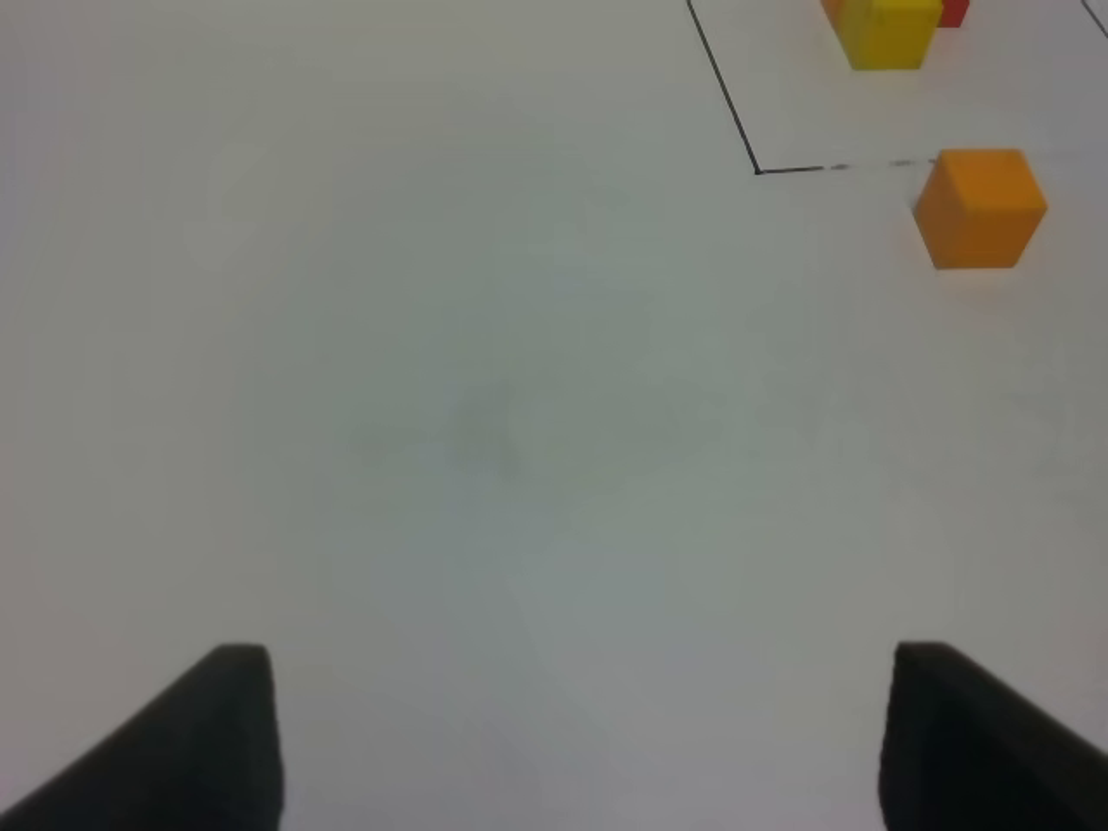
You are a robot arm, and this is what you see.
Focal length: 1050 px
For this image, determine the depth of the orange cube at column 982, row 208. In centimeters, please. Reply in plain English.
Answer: The distance from the camera to the orange cube at column 982, row 208 is 47.7 cm.
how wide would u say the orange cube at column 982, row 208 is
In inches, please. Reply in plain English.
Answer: The real-world width of the orange cube at column 982, row 208 is close to 2.4 in.
